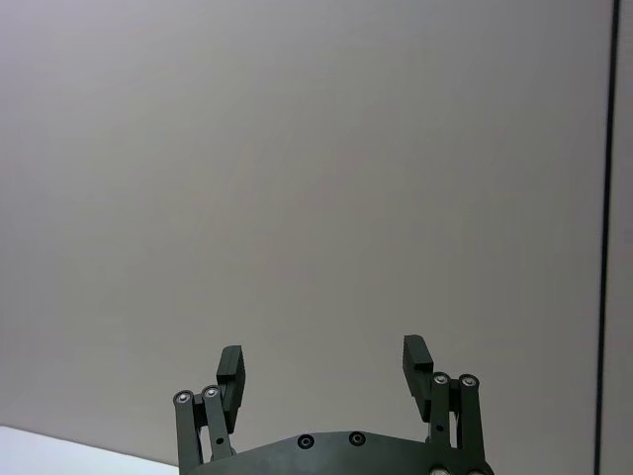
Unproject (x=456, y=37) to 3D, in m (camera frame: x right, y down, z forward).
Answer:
(0.121, -0.176, 0.338)

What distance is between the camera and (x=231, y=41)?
40.3cm

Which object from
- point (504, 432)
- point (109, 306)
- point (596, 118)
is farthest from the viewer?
point (109, 306)

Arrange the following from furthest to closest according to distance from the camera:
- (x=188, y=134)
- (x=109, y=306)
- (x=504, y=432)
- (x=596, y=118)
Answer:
1. (x=109, y=306)
2. (x=188, y=134)
3. (x=504, y=432)
4. (x=596, y=118)

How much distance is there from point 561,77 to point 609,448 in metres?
0.324

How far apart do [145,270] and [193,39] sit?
28.6cm

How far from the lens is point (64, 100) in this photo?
48.7 cm

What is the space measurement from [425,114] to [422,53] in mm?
54

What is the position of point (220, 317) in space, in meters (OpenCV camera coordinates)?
(-0.121, 0.098, 0.477)

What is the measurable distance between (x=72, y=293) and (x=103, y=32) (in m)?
0.352

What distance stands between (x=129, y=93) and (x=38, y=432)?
1.737 feet

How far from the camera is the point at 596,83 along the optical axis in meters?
0.306

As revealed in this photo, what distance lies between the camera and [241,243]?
0.451 meters

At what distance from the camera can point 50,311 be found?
574mm

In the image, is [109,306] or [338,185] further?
[109,306]

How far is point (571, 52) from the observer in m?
0.310

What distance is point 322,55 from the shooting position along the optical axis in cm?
37.9

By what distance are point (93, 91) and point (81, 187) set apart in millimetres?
125

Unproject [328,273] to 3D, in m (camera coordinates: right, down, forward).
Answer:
(0.011, 0.039, 0.416)

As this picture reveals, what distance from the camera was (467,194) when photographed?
0.354 meters

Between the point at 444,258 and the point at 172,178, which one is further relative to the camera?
the point at 172,178

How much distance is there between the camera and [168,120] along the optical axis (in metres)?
0.447
